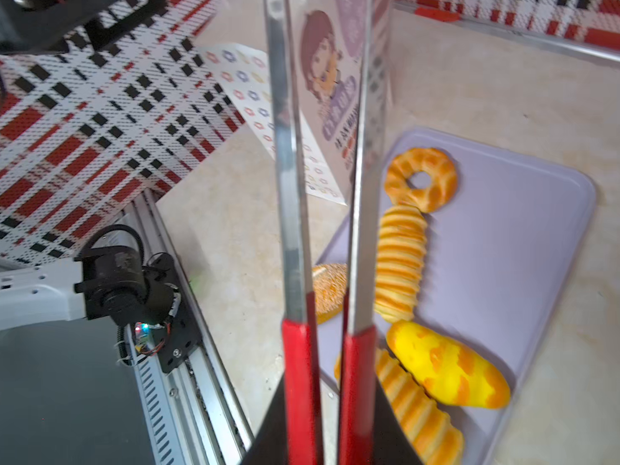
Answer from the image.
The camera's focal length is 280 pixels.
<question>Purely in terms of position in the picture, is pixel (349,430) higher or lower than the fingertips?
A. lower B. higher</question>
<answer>A.</answer>
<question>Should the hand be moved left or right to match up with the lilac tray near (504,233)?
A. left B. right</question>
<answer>B.</answer>
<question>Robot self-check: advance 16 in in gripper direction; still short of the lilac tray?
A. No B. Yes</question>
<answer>A.</answer>
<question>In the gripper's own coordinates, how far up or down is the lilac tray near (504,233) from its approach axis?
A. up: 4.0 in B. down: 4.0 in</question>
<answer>B.</answer>
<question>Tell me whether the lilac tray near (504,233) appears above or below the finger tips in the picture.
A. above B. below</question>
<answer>A.</answer>
